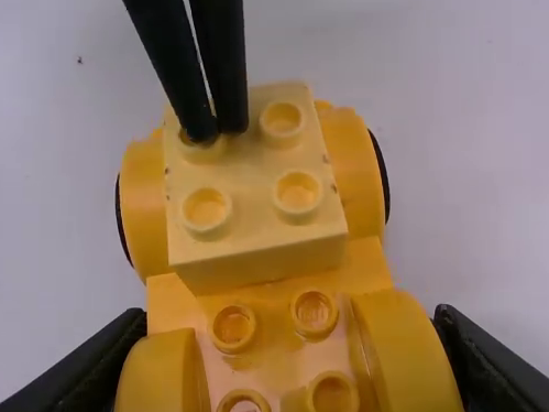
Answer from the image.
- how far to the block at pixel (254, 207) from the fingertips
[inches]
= 1.4
